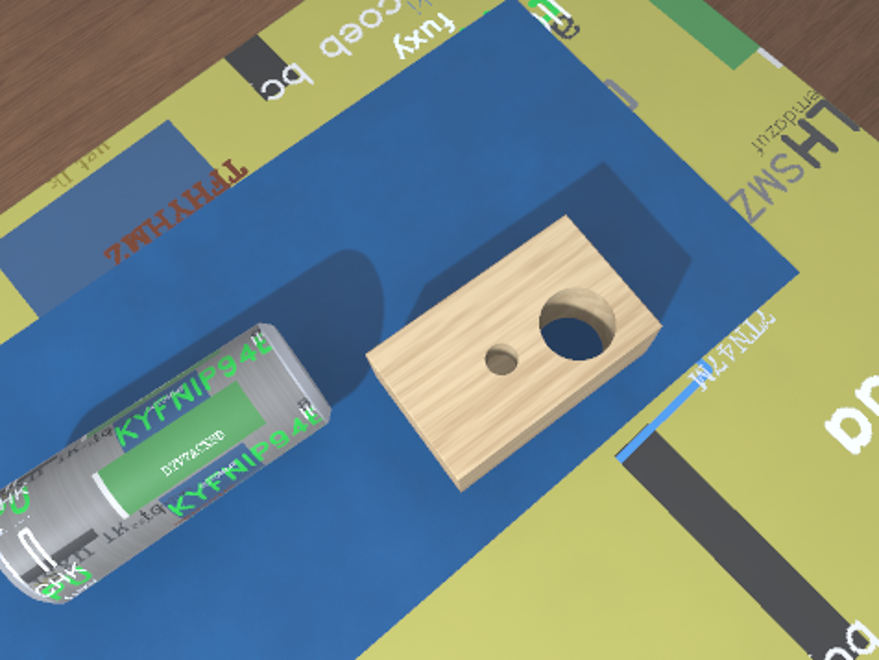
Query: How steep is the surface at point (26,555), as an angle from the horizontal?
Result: Around 23°.
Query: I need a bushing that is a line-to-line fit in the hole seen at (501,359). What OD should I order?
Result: Around 0.014 metres.
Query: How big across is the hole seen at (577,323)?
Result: Around 0.033 metres.
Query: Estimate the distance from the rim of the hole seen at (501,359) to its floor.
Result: Around 0.017 metres.
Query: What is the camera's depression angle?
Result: Around 71°.
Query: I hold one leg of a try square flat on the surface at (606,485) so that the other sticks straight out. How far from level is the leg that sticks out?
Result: Around 90°.
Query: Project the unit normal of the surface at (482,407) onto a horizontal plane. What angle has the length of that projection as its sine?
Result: Around 0°.
